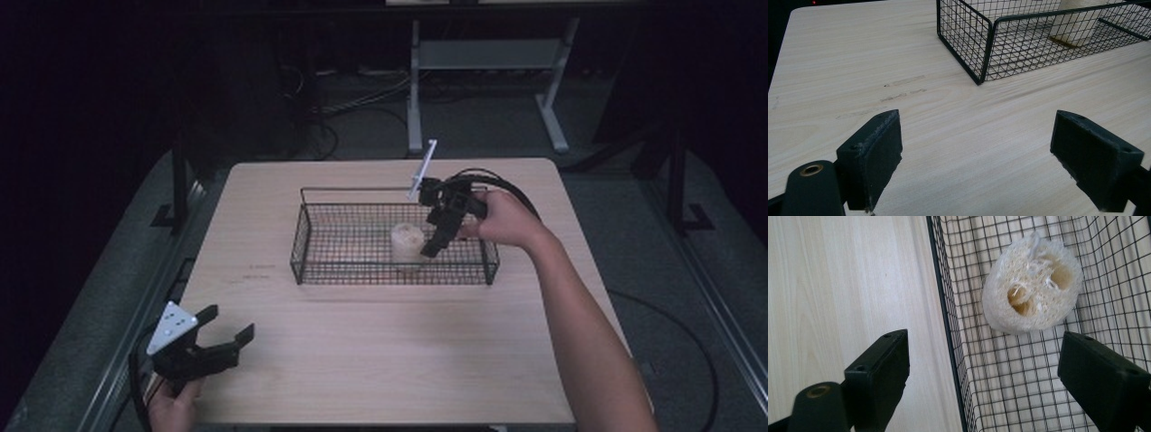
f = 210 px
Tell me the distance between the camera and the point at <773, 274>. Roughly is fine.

0.25 meters

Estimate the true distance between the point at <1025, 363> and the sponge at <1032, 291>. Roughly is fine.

0.10 meters

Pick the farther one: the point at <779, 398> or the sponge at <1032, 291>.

The point at <779, 398>

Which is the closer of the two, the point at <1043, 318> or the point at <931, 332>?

The point at <1043, 318>

